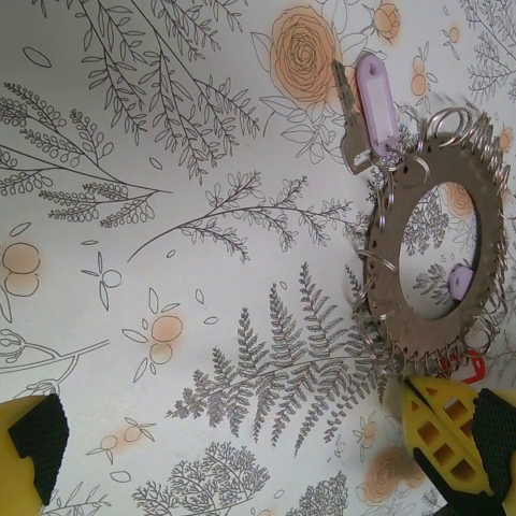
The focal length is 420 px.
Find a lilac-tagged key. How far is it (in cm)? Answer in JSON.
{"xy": [372, 75], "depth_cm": 20.1}
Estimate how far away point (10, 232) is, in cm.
12.9
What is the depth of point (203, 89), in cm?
15.7
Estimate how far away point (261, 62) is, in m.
0.169
